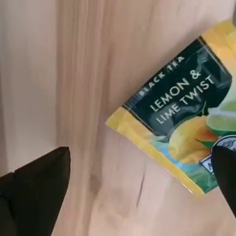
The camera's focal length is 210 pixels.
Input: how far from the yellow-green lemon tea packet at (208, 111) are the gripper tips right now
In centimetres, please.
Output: 3.9 centimetres
